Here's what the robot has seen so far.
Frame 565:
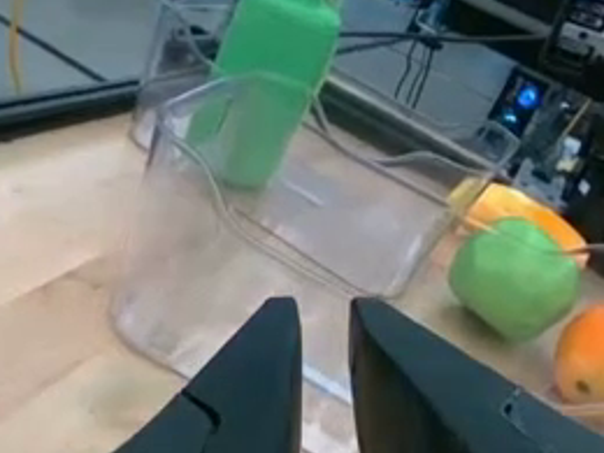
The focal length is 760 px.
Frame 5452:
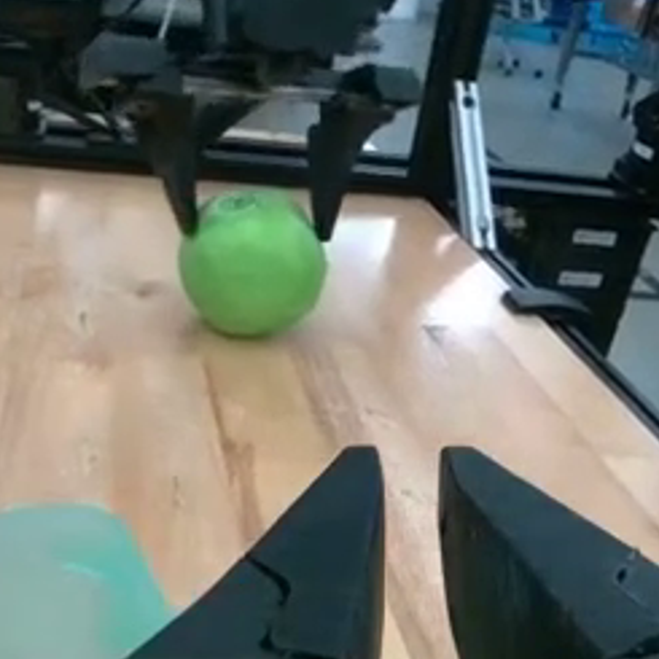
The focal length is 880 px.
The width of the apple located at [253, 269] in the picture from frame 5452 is 79 mm.
